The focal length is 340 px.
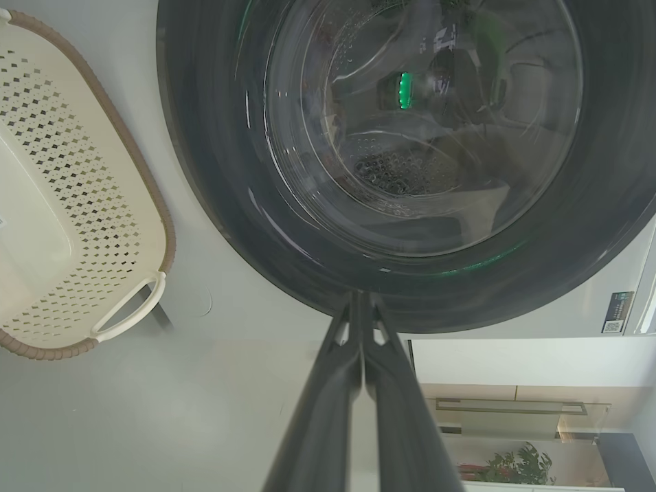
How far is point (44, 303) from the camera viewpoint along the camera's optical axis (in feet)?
1.152

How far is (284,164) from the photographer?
1.256 ft

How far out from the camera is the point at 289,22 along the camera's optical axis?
32.3 cm

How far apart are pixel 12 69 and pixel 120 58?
0.114 meters

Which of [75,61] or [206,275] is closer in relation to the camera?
[75,61]

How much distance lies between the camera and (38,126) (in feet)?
1.269

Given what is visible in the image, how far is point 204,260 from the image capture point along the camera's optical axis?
0.472 metres

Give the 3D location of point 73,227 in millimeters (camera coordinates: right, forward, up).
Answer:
(-304, 419, 22)

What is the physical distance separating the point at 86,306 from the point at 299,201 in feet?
0.808

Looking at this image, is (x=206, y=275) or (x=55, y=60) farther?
(x=206, y=275)

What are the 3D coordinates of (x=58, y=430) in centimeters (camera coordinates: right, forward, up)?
(-36.2, 44.8, -24.8)

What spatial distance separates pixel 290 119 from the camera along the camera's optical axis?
1.186 ft

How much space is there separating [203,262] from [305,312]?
15.7 cm

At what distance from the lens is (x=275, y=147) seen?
37.3cm

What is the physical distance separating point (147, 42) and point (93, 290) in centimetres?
25.6

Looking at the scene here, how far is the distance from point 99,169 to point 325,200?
10.39 inches

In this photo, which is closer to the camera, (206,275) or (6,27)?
(6,27)

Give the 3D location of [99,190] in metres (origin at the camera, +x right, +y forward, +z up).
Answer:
(-0.266, 0.411, 0.065)

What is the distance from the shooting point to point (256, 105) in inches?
13.99

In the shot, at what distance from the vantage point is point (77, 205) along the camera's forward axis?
41.8 centimetres

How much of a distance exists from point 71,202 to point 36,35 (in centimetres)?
17.5
